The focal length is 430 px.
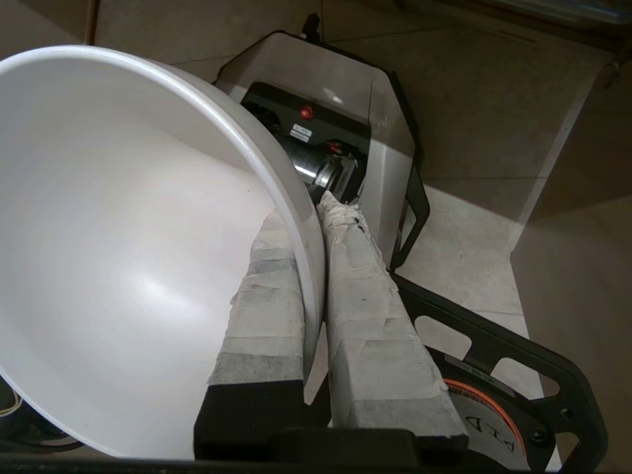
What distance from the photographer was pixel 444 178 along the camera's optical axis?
95.0cm

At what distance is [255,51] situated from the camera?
0.783 m

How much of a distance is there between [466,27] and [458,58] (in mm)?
54

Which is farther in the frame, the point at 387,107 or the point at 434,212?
the point at 434,212

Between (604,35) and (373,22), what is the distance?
0.383 metres

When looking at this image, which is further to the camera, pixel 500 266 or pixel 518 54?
pixel 500 266

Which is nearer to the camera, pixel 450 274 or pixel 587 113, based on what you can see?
pixel 587 113

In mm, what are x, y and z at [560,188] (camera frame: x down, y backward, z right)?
(-82, -755, 412)

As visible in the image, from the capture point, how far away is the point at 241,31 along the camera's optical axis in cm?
90.8

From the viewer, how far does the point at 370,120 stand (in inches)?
30.33

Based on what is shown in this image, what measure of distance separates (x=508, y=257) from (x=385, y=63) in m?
0.497

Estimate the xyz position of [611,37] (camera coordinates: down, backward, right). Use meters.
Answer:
(-0.294, -0.663, 0.432)

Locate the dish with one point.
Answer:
(103,250)

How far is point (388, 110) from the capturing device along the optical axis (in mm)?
752

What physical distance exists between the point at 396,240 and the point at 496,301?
13.35 inches

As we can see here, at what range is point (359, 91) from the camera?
30.12 inches

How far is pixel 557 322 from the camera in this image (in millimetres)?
561

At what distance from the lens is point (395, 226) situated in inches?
33.12
